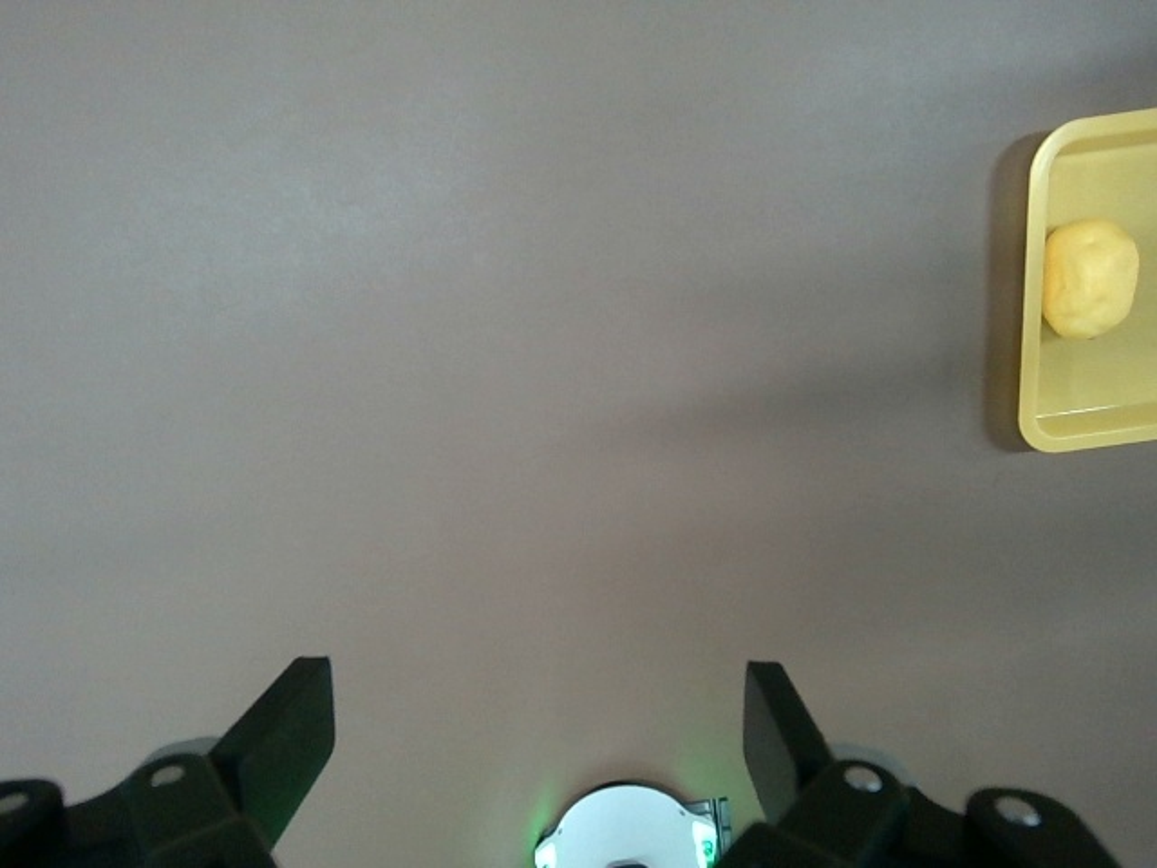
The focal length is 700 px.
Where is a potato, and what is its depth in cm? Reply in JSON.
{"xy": [1089, 275], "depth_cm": 53.7}
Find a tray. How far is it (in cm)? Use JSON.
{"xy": [1103, 429], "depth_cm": 59.3}
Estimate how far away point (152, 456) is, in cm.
59.6
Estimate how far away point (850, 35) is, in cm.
51.7
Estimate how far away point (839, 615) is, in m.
0.646
